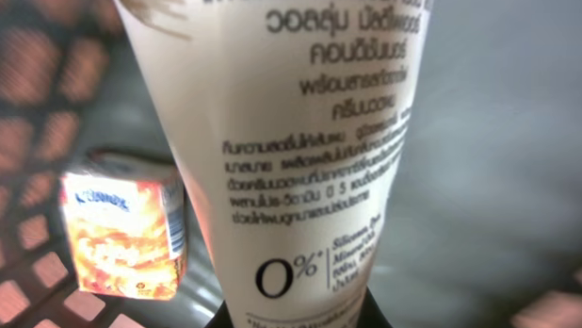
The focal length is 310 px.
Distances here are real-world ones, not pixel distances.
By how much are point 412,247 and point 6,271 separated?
0.704ft

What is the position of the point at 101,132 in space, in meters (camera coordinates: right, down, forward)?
(-0.102, -0.017, 0.164)

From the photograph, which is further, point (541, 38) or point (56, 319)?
point (56, 319)

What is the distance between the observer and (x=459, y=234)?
0.530 ft

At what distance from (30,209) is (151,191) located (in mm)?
68

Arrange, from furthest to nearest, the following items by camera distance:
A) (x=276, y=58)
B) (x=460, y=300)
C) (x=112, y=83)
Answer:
(x=460, y=300) > (x=112, y=83) > (x=276, y=58)

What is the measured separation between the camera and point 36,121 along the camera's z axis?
12.7 centimetres

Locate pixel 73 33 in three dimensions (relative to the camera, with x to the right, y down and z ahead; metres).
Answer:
(-0.083, -0.050, 0.116)

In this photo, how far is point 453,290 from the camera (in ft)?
0.563

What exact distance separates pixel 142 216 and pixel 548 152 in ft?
0.656

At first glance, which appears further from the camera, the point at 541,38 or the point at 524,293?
the point at 524,293

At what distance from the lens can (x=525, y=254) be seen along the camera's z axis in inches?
6.18

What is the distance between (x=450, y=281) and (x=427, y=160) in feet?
0.241

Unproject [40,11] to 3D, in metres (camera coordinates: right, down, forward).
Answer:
(-0.083, -0.050, 0.101)

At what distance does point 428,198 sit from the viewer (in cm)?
15.8

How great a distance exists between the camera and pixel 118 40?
0.447 feet

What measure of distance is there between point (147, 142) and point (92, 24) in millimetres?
65

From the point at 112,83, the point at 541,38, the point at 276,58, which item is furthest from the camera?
the point at 112,83

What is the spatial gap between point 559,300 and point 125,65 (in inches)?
9.23

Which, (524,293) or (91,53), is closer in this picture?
(91,53)

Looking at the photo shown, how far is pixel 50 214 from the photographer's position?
0.173 metres

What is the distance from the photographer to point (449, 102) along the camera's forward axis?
0.142 meters

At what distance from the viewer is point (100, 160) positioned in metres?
0.165
